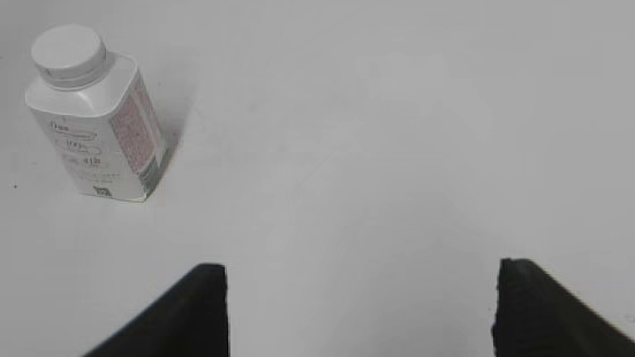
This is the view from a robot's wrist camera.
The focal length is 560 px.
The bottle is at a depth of 36.1 cm.
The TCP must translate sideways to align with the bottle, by 16.3 cm left.
